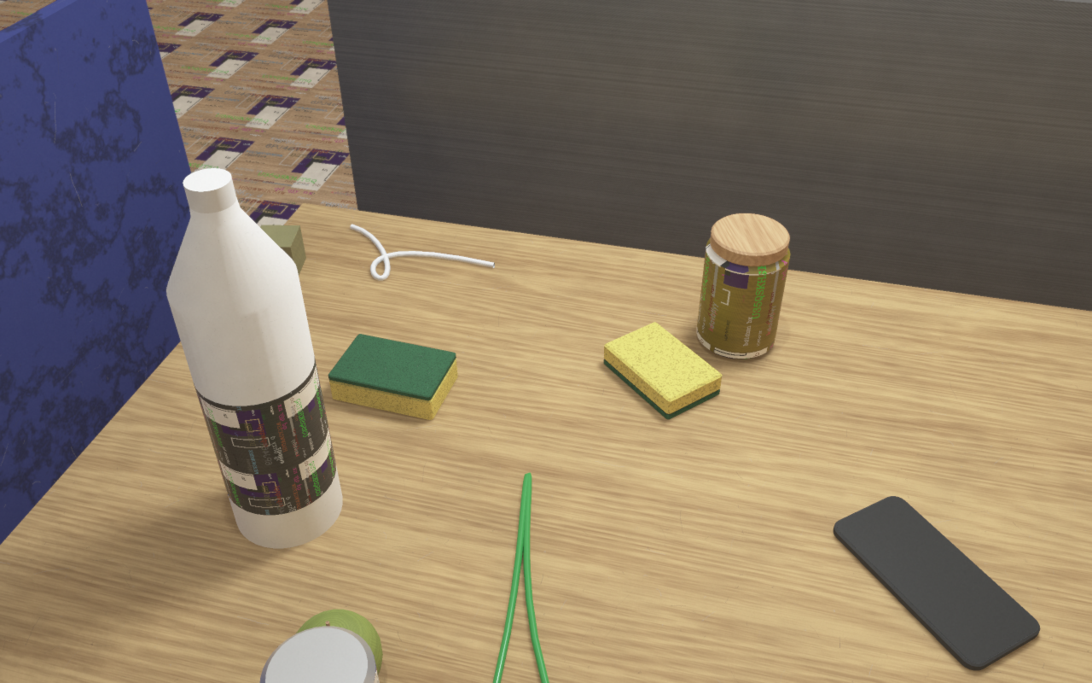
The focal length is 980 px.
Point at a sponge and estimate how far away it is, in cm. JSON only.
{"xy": [394, 376], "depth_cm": 90.5}
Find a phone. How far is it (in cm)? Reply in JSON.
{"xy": [937, 582], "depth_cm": 74.7}
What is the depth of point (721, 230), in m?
0.919
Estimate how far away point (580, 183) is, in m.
1.280
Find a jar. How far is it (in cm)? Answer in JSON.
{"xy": [743, 285], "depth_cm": 90.7}
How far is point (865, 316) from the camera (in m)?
1.022
